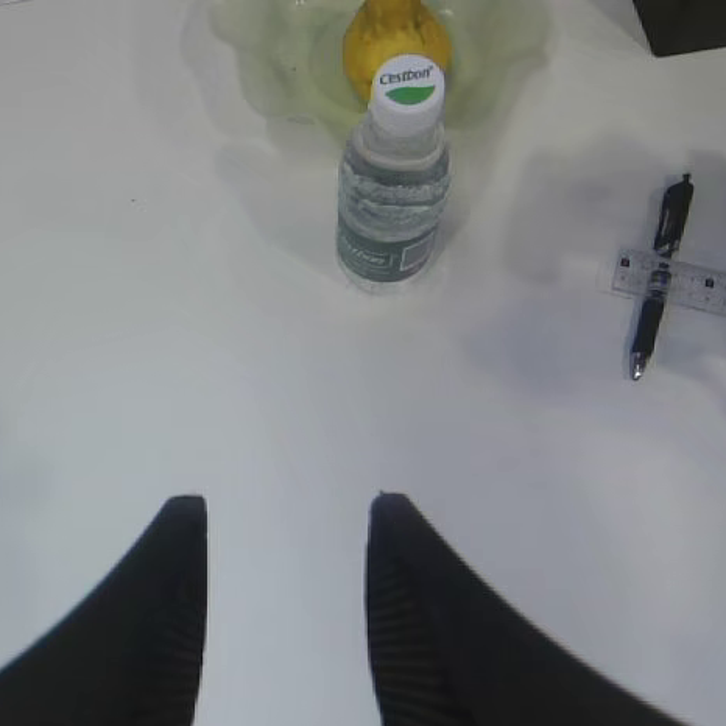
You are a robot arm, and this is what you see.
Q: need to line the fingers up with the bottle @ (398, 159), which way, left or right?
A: Right
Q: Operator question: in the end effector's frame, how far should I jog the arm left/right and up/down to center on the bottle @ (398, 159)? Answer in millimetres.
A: 57 mm to the right, 26 mm up
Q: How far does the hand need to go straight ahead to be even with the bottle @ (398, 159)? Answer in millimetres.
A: About 276 mm
